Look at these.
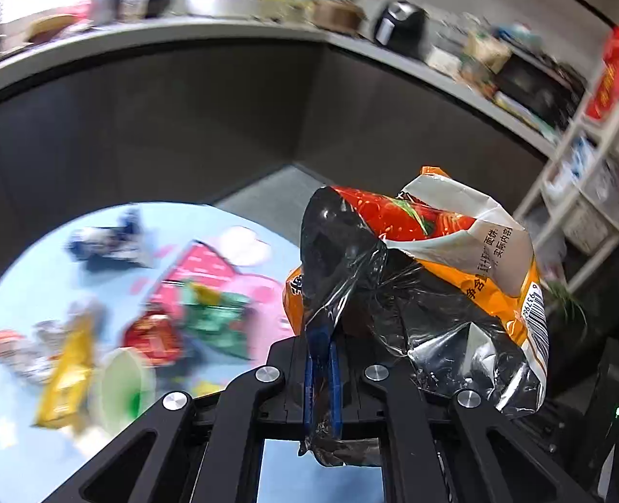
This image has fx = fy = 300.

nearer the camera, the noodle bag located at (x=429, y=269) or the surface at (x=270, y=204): the noodle bag located at (x=429, y=269)
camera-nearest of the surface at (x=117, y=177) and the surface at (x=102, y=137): the surface at (x=102, y=137)
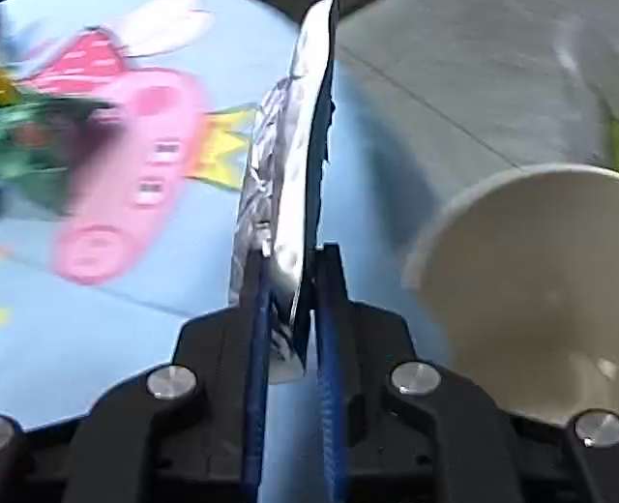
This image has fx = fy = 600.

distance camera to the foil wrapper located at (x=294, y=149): 11.5 cm
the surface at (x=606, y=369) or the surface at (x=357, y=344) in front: the surface at (x=357, y=344)
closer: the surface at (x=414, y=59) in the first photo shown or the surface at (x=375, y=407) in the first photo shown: the surface at (x=375, y=407) in the first photo shown
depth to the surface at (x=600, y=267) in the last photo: 43.2 cm
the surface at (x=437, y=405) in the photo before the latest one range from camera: 6.8 cm
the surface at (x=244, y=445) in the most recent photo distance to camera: 7.7 cm
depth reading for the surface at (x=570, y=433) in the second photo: 7.2 cm
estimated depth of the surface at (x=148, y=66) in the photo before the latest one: 60.2 cm
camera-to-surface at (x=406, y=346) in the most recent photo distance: 9.5 cm
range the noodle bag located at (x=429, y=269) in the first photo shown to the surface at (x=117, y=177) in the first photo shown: 92.9 cm
